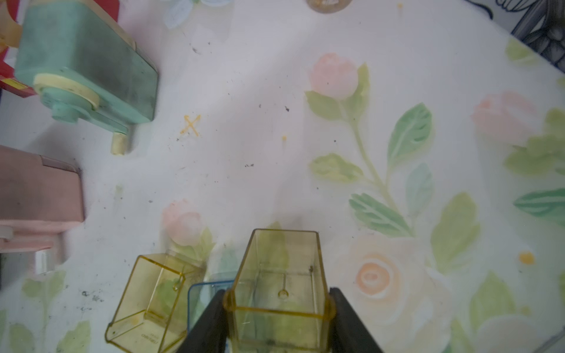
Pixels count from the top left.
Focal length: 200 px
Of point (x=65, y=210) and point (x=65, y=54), point (x=65, y=210) is lower.
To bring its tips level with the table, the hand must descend 2.6 inches.
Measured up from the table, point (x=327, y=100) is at 0.0 inches.
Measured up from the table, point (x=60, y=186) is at 0.8 inches.
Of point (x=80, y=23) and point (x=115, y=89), point (x=115, y=89) is lower.
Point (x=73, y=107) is 2.3 inches above the table.
